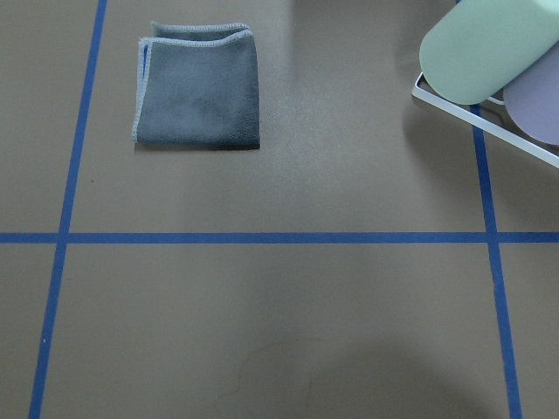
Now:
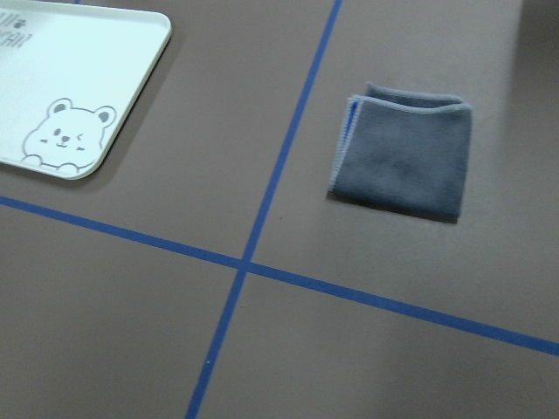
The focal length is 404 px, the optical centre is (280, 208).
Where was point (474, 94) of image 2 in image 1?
[260, 19]
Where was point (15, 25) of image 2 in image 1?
out of view
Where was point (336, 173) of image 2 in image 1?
[137, 123]
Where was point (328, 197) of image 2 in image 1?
[136, 149]
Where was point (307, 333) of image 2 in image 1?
[138, 285]
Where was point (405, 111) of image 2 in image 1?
[195, 47]
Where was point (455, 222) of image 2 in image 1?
[257, 147]
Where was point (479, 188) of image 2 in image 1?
[274, 111]
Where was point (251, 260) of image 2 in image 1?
[69, 231]
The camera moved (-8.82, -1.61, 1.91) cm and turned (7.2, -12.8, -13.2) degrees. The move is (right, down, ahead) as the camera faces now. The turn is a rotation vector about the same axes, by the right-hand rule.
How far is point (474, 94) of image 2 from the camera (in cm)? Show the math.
Match in image 1: (260, 19)
Lens distortion: small
With the camera's turn undone = (260, 19) rotated by (-7.2, 12.8, 13.2) degrees = (386, 84)
Parallax in x = 386 - 474 = -88 px
Pixels from centre = 386 - 280 = 106 px
Depth = (focal length · move right - pixels from centre · move ahead) / parallax = (404 · (-8.82) - 106 · 1.91) / (-88) = (-3563.28 - 202.46) / (-88) = -3765.74 / (-88) = 42.8 cm
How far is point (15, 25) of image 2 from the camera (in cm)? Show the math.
Match in image 1: out of view, so can't triangulate
Estimated depth ≈ 61.8 cm
